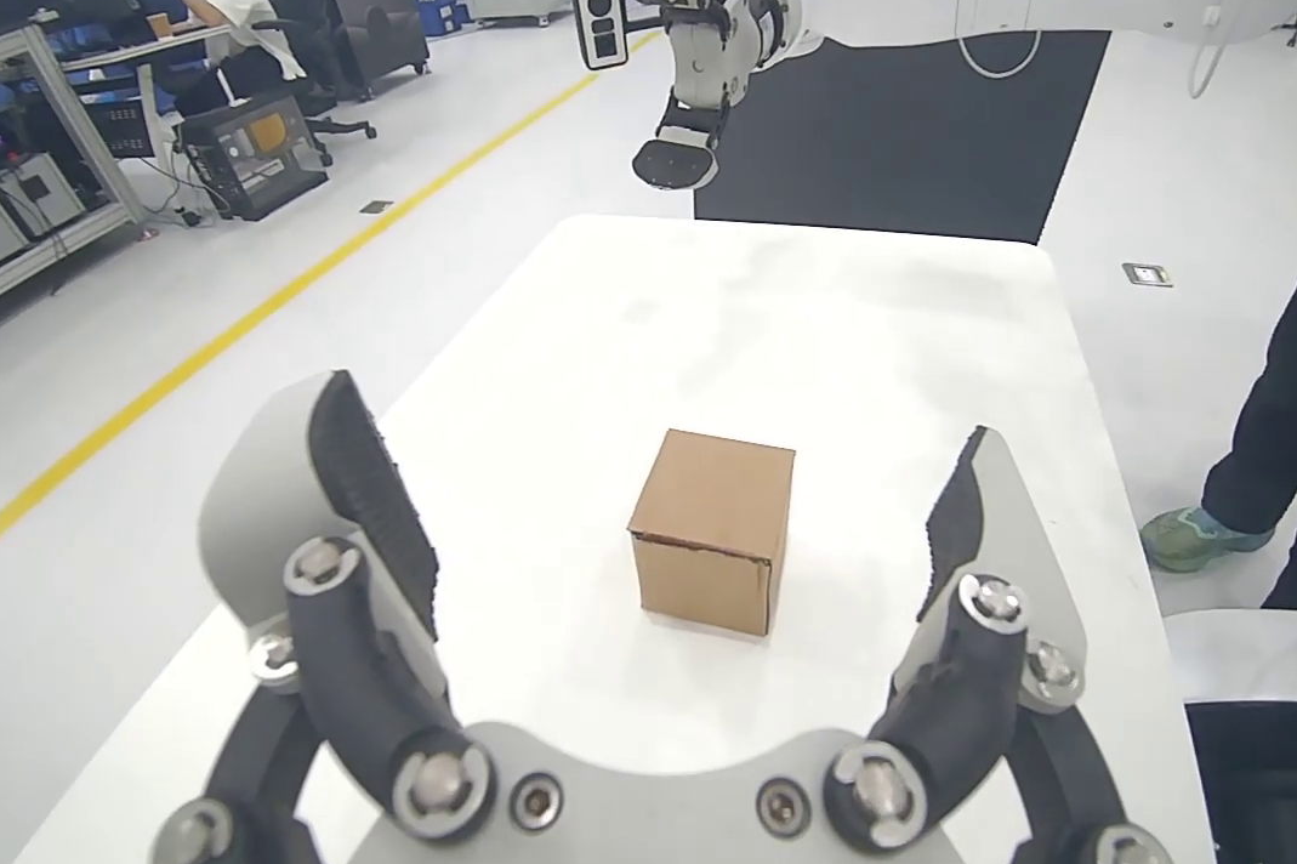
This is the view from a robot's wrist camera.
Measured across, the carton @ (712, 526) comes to 3.3 inches.
